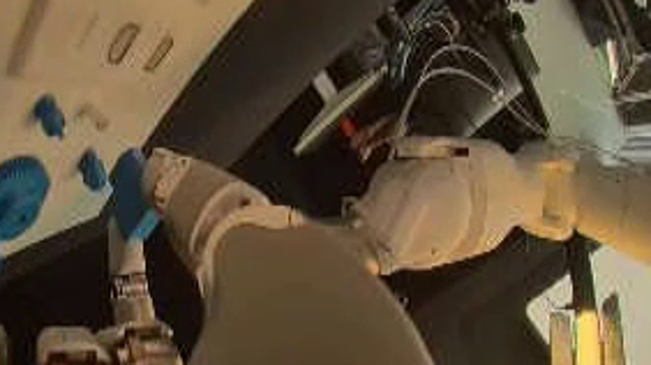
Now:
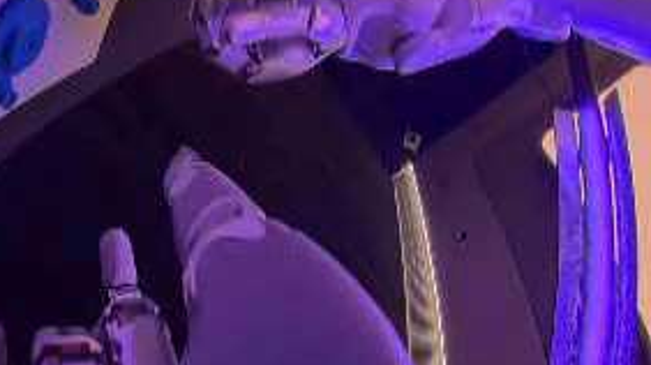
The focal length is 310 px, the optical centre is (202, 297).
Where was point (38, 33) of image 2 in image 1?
[33, 206]
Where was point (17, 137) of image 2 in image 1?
[2, 279]
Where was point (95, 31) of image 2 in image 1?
[100, 194]
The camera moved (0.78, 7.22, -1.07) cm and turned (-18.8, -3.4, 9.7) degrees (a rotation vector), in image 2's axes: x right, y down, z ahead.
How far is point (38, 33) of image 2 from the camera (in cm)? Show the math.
In image 1: (33, 206)
Lens distortion: too large to triangulate
Estimated depth ≈ 18.4 cm
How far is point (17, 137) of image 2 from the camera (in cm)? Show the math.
In image 1: (2, 279)
Lens distortion: too large to triangulate
Estimated depth ≈ 30.6 cm
